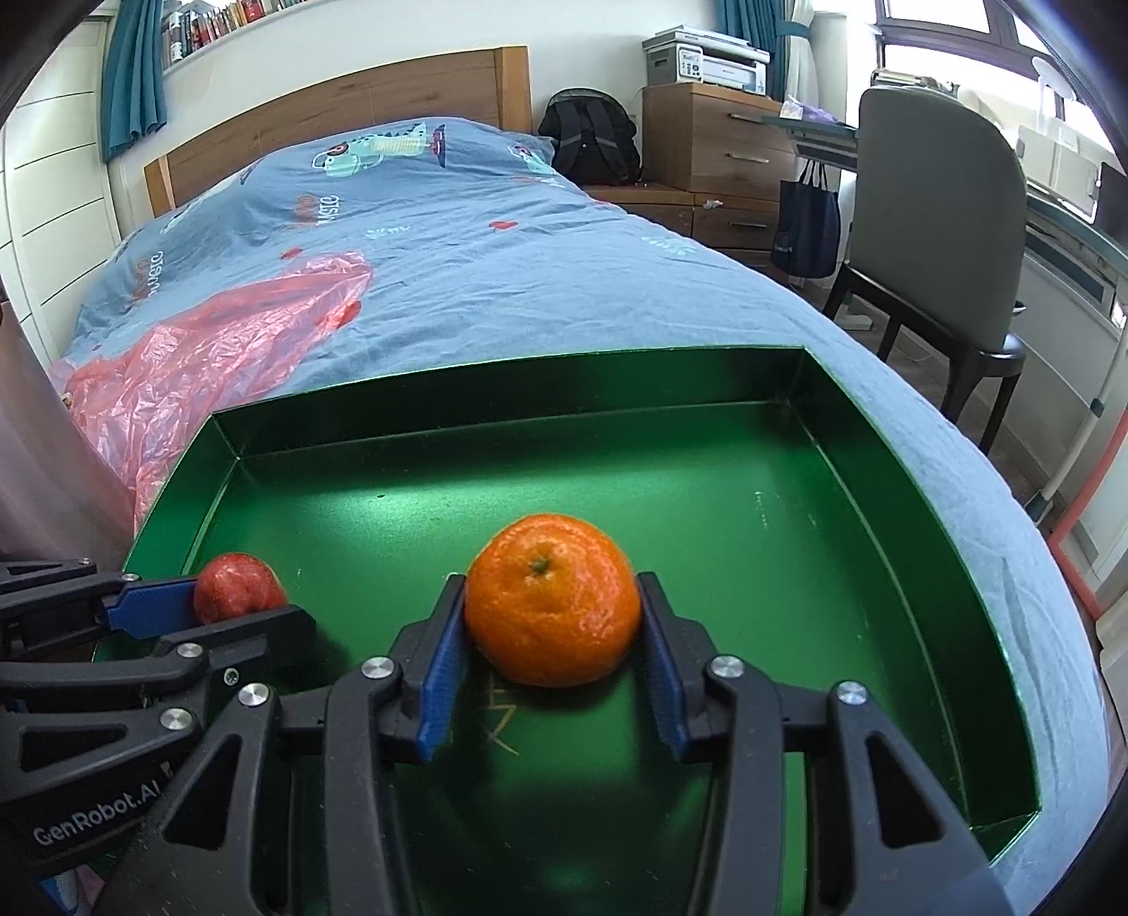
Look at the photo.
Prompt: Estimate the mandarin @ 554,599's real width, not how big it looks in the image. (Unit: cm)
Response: Looks like 4.3 centimeters.

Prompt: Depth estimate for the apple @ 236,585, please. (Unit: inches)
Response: About 4.1 inches.

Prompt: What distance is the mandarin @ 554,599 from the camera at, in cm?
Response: It's roughly 9.1 centimeters from the lens.

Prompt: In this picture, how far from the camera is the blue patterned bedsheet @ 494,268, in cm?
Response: Around 35.4 centimeters.

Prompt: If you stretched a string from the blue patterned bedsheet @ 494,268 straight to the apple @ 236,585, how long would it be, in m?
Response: My estimate is 0.334 meters.

